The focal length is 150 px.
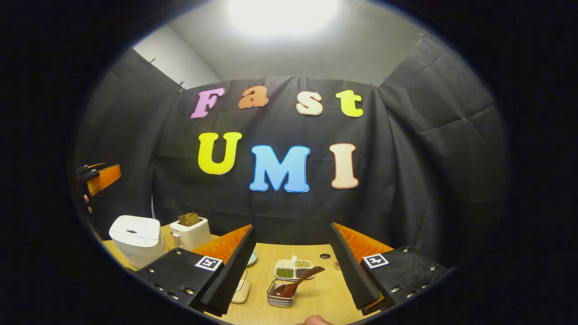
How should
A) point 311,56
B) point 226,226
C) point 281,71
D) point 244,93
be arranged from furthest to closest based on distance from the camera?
point 281,71 → point 311,56 → point 244,93 → point 226,226

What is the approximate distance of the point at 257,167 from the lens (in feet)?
2.87

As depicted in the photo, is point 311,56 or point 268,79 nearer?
point 268,79

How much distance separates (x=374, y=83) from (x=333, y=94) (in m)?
0.70

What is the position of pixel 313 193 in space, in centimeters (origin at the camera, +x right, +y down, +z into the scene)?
(14.1, 19.1, 84.8)

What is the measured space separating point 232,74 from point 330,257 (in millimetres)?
3064

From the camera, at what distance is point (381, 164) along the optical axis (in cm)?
79.4

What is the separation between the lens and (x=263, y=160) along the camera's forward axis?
0.89 meters

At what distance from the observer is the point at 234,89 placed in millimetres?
972

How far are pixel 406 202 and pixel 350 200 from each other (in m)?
0.36

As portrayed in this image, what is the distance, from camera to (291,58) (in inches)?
65.04

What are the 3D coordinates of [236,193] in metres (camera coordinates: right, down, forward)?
(-0.323, 0.196, 0.837)

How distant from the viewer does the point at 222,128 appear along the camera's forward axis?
904 mm

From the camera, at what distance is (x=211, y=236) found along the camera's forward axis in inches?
28.54

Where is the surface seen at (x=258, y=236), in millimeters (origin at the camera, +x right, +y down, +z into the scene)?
(-195, 505, 799)

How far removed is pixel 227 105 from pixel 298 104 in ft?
1.73

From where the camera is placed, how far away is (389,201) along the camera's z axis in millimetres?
710

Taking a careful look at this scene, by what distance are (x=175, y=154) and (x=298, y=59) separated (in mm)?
2161

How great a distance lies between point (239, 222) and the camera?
31.76 inches

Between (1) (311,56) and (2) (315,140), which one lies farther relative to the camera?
(1) (311,56)

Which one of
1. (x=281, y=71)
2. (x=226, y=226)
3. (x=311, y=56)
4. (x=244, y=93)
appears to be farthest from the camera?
(x=281, y=71)

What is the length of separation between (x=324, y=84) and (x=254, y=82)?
57.9cm
